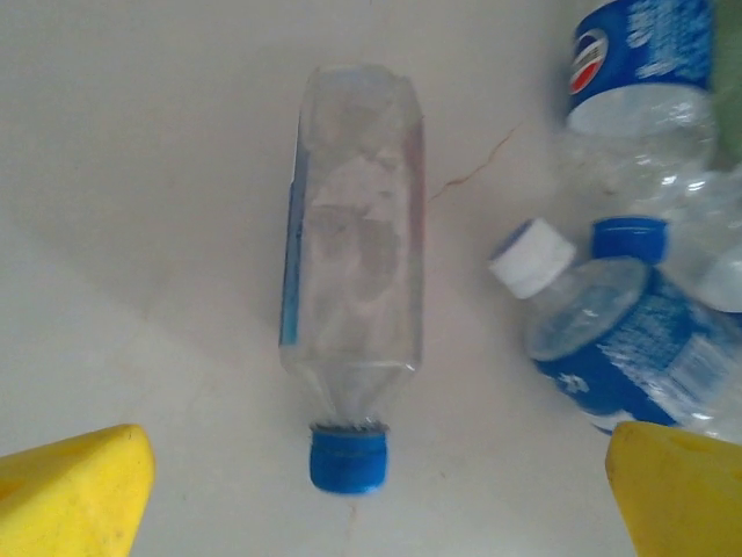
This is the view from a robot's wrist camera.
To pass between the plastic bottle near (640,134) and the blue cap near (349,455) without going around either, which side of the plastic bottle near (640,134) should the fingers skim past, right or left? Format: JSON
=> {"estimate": "left"}
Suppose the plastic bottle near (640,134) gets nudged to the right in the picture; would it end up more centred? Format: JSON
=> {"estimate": "no"}
